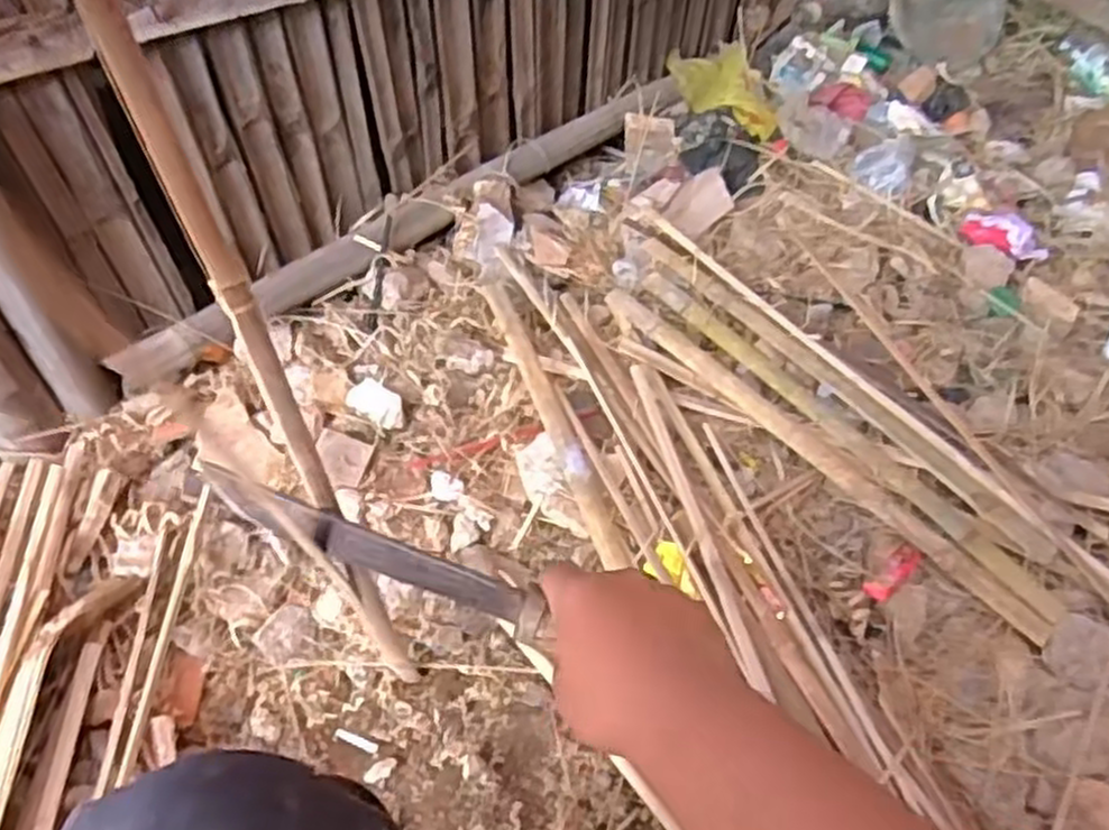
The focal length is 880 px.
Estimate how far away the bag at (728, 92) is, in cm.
127.0
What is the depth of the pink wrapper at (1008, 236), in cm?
110.8
